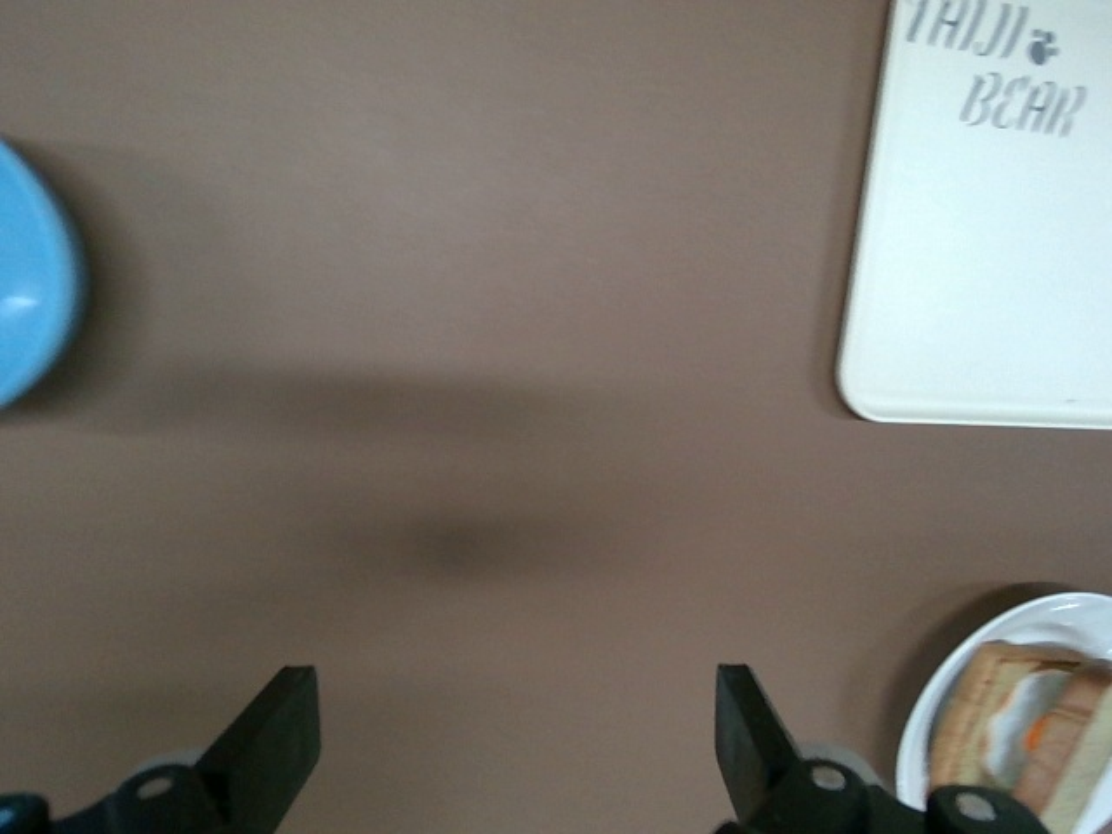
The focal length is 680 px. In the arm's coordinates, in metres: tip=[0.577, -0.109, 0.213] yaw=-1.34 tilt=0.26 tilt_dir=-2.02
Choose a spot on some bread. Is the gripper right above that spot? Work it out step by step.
Bread: at (1067, 763)
Spot straight below the gripper: (462, 445)
Gap right in the picture ~ 0.355 m
Gap up in the picture ~ -0.210 m
Picture right, in the arm's axes = (cos(yaw), sin(yaw)) = (cos(-1.34), sin(-1.34)) = (0.229, -0.973)
Picture up, in the arm's axes = (-sin(yaw), cos(yaw)) = (0.973, 0.229)
Move = gap right * picture right + gap up * picture up = 0.355 * (0.229, -0.973) + (-0.210) * (0.973, 0.229) = (-0.123, -0.394) m
Goal = tip + move = (0.577, -0.109) + (-0.123, -0.394) = (0.454, -0.503) m
Length of the move = sqrt((-0.123)**2 + (-0.394)**2) = 0.413 m
Lined up (within 0.02 m)? 0.413 >= 0.02, so no
